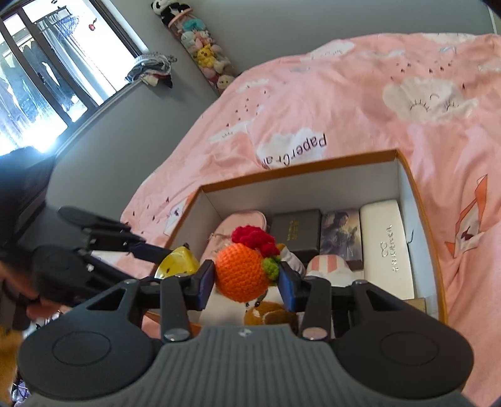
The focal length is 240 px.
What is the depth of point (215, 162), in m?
0.538
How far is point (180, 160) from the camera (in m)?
0.703
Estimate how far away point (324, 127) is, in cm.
37.6
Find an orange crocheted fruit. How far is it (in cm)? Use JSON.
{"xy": [242, 280], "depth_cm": 12.7}
